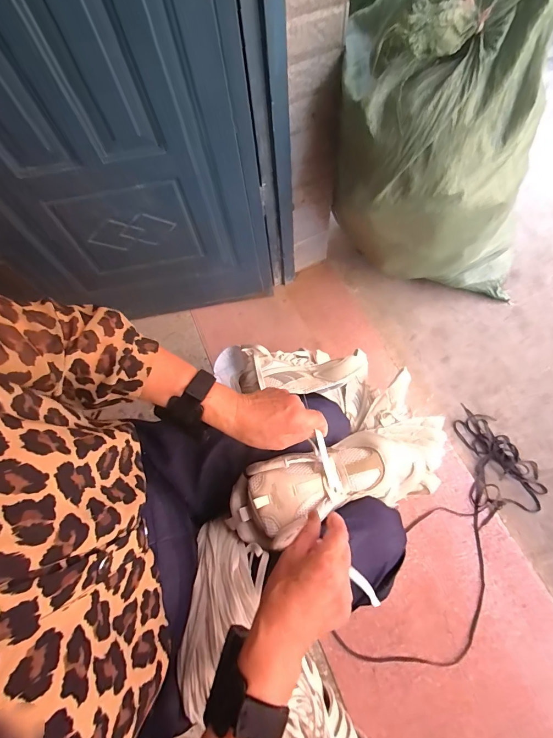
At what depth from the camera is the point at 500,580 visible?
76.2cm

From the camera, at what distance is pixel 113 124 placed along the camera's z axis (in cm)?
93.1

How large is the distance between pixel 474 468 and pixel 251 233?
2.660 ft

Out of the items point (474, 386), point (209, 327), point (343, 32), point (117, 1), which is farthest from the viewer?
point (209, 327)

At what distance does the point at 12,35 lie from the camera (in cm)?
52.2

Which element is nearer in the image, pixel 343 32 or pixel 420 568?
pixel 343 32

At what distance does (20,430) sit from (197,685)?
327 mm

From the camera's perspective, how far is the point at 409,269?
950 mm

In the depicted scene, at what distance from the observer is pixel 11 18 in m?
0.509

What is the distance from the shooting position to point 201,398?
353 mm

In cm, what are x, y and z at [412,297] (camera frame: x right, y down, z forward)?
(43.4, -23.1, 108.3)

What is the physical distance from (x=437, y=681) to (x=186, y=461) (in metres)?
0.724

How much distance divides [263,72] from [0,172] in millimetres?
516

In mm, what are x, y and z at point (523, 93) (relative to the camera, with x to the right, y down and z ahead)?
(397, -443, 533)

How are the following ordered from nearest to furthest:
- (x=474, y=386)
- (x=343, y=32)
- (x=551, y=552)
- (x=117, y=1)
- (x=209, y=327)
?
(x=343, y=32), (x=117, y=1), (x=551, y=552), (x=474, y=386), (x=209, y=327)

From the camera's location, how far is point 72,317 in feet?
1.044

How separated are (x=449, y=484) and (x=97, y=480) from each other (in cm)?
82.8

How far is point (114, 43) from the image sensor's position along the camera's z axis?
71.7cm

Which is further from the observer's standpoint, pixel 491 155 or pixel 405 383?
pixel 405 383

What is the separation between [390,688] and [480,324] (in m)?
0.947

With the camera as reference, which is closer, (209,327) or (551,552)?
(551,552)

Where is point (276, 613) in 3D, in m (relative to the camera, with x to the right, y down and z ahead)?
(0.000, 0.208, 0.298)

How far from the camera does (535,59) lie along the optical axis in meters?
0.504
